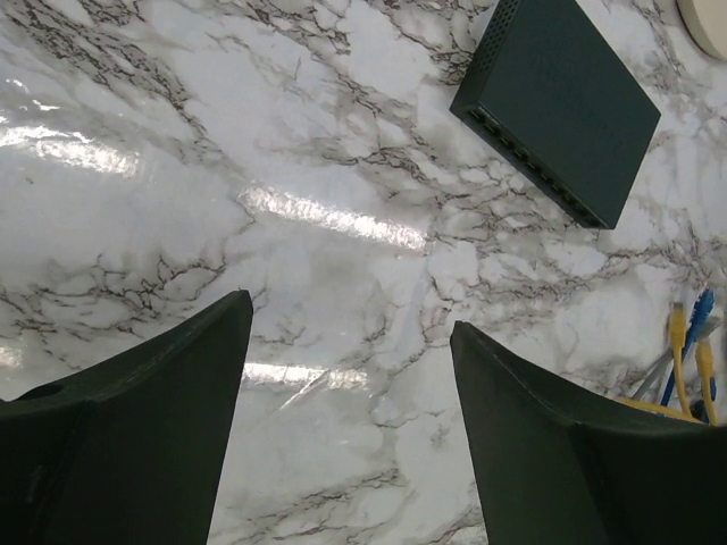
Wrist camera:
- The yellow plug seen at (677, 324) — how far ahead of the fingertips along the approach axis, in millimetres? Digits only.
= 157
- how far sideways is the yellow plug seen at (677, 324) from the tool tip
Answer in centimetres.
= right by 30.7
